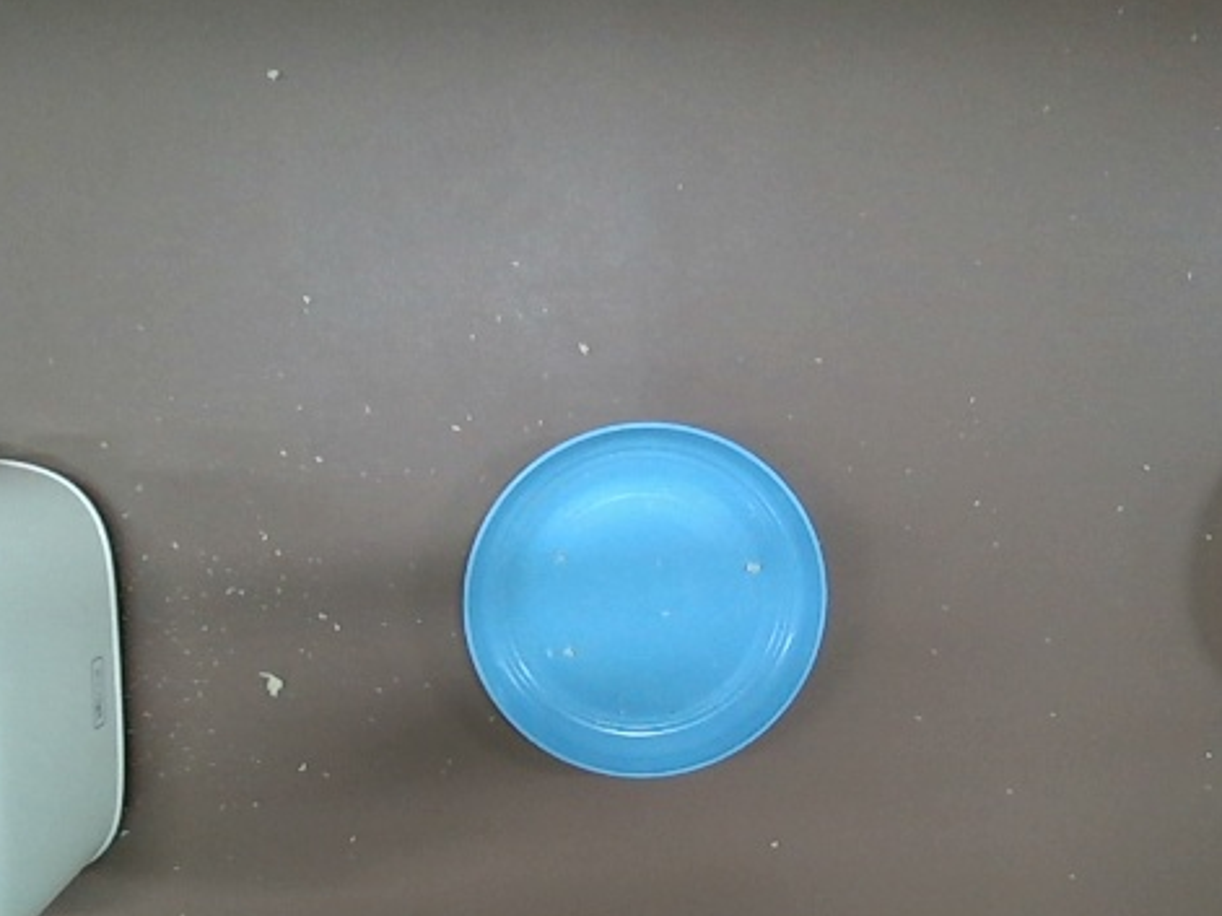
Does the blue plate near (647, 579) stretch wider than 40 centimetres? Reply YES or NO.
NO
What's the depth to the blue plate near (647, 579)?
564 millimetres from the camera.
